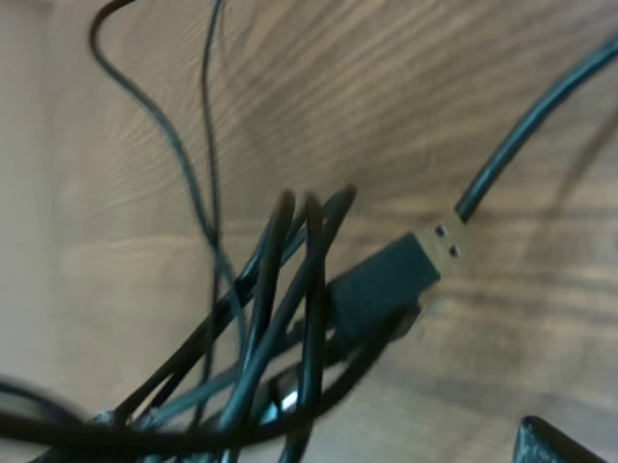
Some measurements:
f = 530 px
Question: Tell me the distance between point x=501, y=176 and point x=168, y=195.
(1) 209 mm
(2) 327 mm
Answer: 2

Question: Report the depth value at point x=168, y=195.
(1) 199 mm
(2) 300 mm
(3) 451 mm
Answer: 3

Question: Say the depth of point x=586, y=376.
(1) 158 mm
(2) 74 mm
Answer: 1

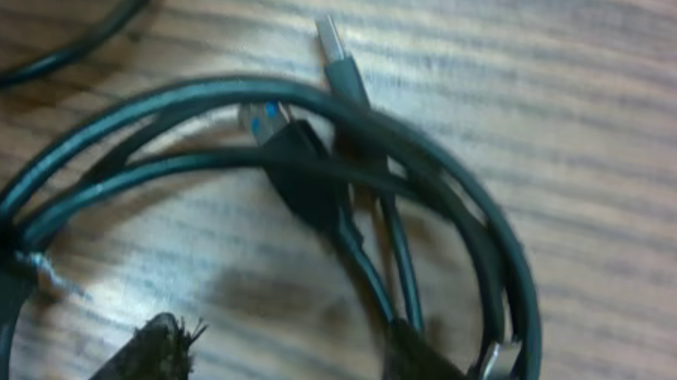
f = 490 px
Question: Tell me the distance between point x=120, y=317 and point x=147, y=134.
(1) 31 mm
(2) 53 mm
Answer: 2

Question: Report the depth value at point x=275, y=241.
(1) 134 mm
(2) 190 mm
Answer: 1

Question: Say the depth of point x=273, y=176.
(1) 12 mm
(2) 128 mm
(3) 59 mm
(4) 27 mm
Answer: 2

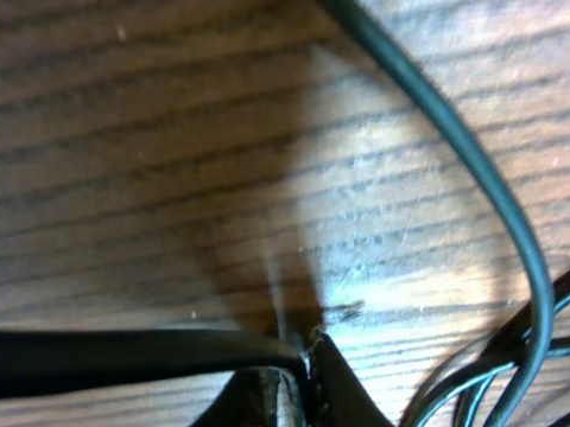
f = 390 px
Question: Tell me the distance between point x=346, y=280 and point x=20, y=290.
(1) 38 mm
(2) 69 mm
Answer: 2

Question: Report the depth value at point x=20, y=290.
(1) 37 mm
(2) 80 mm
(3) 172 mm
Answer: 2

Question: Say the depth of point x=492, y=354.
(1) 105 mm
(2) 31 mm
(3) 57 mm
Answer: 1

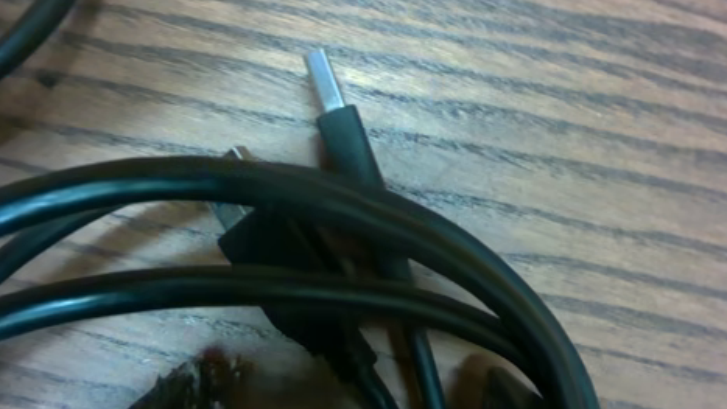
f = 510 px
Question: Tell me the distance between point x=449, y=84 and point x=422, y=126.
(1) 11 mm
(2) 23 mm
Answer: 1

Question: Report the depth value at point x=724, y=293.
(1) 111 mm
(2) 42 mm
(3) 68 mm
Answer: 1

Question: Say the depth of point x=422, y=126.
(1) 107 mm
(2) 214 mm
Answer: 1

